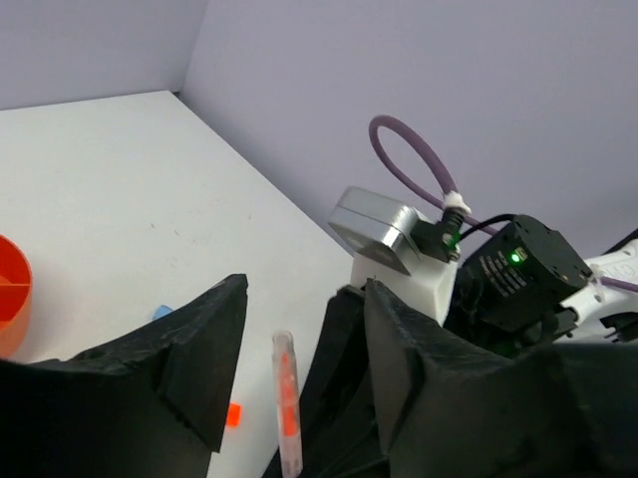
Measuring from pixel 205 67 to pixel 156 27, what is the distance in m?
0.139

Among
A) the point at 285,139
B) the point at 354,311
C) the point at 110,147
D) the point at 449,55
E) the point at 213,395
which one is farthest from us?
the point at 285,139

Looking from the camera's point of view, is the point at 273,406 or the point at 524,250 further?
the point at 273,406

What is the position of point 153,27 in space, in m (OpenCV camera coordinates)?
(-0.308, -0.400, 0.719)

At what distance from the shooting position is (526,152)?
615mm

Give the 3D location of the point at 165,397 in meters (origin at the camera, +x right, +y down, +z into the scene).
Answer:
(-0.028, 0.029, 0.071)

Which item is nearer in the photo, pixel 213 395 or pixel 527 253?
pixel 213 395

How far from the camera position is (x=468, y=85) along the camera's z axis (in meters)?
0.618

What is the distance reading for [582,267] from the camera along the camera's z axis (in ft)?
0.792

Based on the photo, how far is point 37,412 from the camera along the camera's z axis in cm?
4.4

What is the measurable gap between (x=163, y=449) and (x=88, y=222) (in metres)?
0.569

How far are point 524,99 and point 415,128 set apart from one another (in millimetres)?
174

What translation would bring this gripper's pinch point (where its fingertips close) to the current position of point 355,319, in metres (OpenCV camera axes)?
(0.025, 0.024, 0.057)

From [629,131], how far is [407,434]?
65.8 centimetres

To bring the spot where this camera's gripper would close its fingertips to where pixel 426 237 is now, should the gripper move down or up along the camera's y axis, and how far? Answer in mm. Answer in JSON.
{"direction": "up", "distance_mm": 19}

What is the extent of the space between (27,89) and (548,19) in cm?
79.0

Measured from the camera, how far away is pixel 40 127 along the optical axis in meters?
0.619

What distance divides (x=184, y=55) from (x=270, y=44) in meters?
0.209

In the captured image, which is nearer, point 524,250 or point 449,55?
point 524,250

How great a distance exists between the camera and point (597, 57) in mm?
529

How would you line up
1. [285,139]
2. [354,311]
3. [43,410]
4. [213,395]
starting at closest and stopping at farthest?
1. [43,410]
2. [213,395]
3. [354,311]
4. [285,139]

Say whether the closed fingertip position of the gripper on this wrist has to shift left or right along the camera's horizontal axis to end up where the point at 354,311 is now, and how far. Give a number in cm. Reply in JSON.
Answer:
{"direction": "right", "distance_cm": 2.5}

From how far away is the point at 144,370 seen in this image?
0.063 metres

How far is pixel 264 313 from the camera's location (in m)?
0.604

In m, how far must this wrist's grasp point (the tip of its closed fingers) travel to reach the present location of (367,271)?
0.077

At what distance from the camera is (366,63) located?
0.681 m

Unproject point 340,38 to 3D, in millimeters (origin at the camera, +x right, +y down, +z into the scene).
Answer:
(38, -361, 686)
